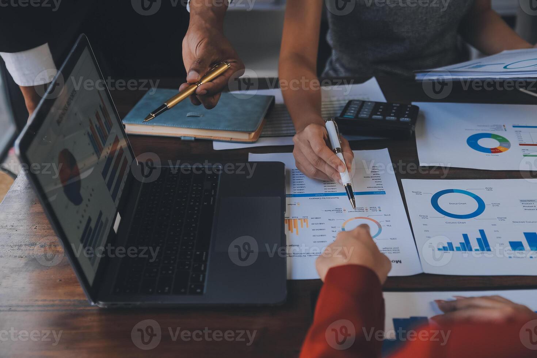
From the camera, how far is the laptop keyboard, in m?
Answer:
Roughly 0.712 m.
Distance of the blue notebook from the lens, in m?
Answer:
Roughly 0.925 m.
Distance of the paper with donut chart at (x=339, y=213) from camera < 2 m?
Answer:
Yes.
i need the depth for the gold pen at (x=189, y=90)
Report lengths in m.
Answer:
Roughly 0.855 m.
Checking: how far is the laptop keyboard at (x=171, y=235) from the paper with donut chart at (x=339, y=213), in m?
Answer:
Roughly 0.224 m.
